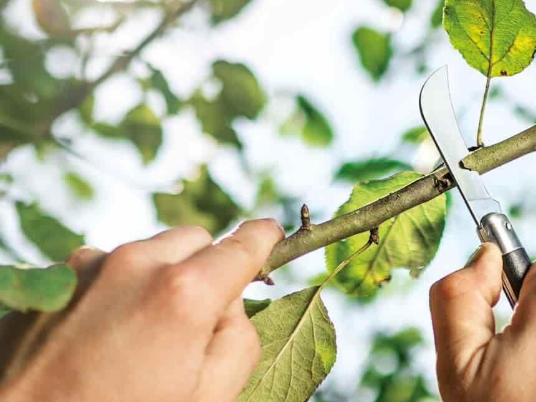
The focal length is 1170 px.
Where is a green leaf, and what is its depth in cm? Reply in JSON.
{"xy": [287, 359], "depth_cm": 56.4}
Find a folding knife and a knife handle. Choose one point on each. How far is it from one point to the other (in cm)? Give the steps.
Folding knife: at (472, 181), depth ≈ 53.1 cm
Knife handle: at (509, 251), depth ≈ 53.8 cm
Offset in the image plane ≈ 3.6 cm
Depth offset = 53.8 - 53.1 = 0.7 cm
Distance = √(offset in the image plane² + depth offset²) = √(3.6² + 0.7²) = 3.7 cm
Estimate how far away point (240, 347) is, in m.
0.465
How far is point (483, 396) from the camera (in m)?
0.500
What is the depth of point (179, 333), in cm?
44.0
